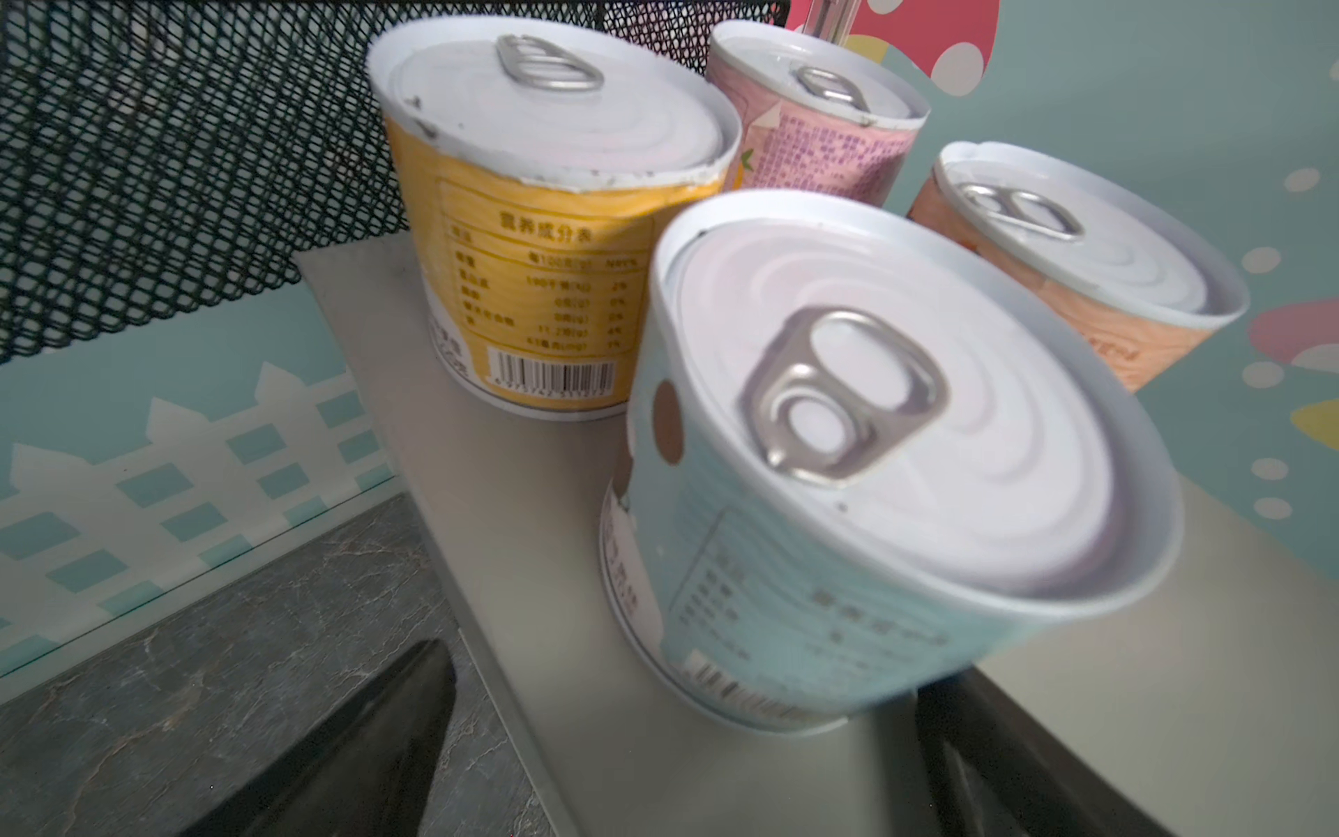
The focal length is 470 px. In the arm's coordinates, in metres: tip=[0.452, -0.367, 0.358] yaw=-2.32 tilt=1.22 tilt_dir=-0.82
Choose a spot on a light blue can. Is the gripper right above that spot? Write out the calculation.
Light blue can: at (1006, 538)
Going straight down, the gripper lands at: (674, 674)
Offset right in the picture ≈ 0.023 m
Offset up in the picture ≈ -0.003 m
Picture right, in the arm's axes = (cos(yaw), sin(yaw)) = (cos(-2.32), sin(-2.32)) = (-0.681, -0.732)
Picture up, in the arm's axes = (-sin(yaw), cos(yaw)) = (0.732, -0.681)
Move = offset right * picture right + offset up * picture up = 0.023 * (-0.681, -0.732) + (-0.003) * (0.732, -0.681) = (-0.018, -0.015) m
New position = tip + move = (0.452, -0.367) + (-0.018, -0.015) = (0.434, -0.382) m
Length of the move = sqrt((-0.018)^2 + (-0.015)^2) = 0.023 m
Lined up (within 0.02 m)? 0.023 >= 0.02, so no
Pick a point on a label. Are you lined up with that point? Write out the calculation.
Label: at (532, 259)
Going straight down, the gripper lands at: (674, 674)
Offset right in the picture ≈ -0.037 m
Offset up in the picture ≈ 0.053 m
Picture right, in the arm's axes = (cos(yaw), sin(yaw)) = (cos(-2.32), sin(-2.32)) = (-0.681, -0.732)
Picture up, in the arm's axes = (-sin(yaw), cos(yaw)) = (0.732, -0.681)
Move = offset right * picture right + offset up * picture up = -0.037 * (-0.681, -0.732) + 0.053 * (0.732, -0.681) = (0.064, -0.009) m
New position = tip + move = (0.452, -0.367) + (0.064, -0.009) = (0.516, -0.376) m
Length of the move = sqrt(0.064^2 + (-0.009)^2) = 0.065 m
Lined up (within 0.02 m)? 0.065 >= 0.02, so no
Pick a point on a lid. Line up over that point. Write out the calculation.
Lid: at (797, 65)
Going straight down, the gripper lands at: (674, 674)
Offset right in the picture ≈ 0.027 m
Offset up in the picture ≈ 0.151 m
Picture right, in the arm's axes = (cos(yaw), sin(yaw)) = (cos(-2.32), sin(-2.32)) = (-0.681, -0.732)
Picture up, in the arm's axes = (-sin(yaw), cos(yaw)) = (0.732, -0.681)
Move = offset right * picture right + offset up * picture up = 0.027 * (-0.681, -0.732) + 0.151 * (0.732, -0.681) = (0.092, -0.123) m
New position = tip + move = (0.452, -0.367) + (0.092, -0.123) = (0.544, -0.490) m
Length of the move = sqrt(0.092^2 + (-0.123)^2) = 0.154 m
Already lined up (within 0.02 m)? 0.154 >= 0.02, so no
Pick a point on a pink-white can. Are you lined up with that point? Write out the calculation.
Pink-white can: at (834, 117)
Going straight down, the gripper lands at: (674, 674)
Offset right in the picture ≈ 0.033 m
Offset up in the picture ≈ 0.116 m
Picture right, in the arm's axes = (cos(yaw), sin(yaw)) = (cos(-2.32), sin(-2.32)) = (-0.681, -0.732)
Picture up, in the arm's axes = (-sin(yaw), cos(yaw)) = (0.732, -0.681)
Move = offset right * picture right + offset up * picture up = 0.033 * (-0.681, -0.732) + 0.116 * (0.732, -0.681) = (0.062, -0.103) m
New position = tip + move = (0.452, -0.367) + (0.062, -0.103) = (0.514, -0.470) m
Length of the move = sqrt(0.062^2 + (-0.103)^2) = 0.120 m
Lined up (within 0.02 m)? 0.120 >= 0.02, so no
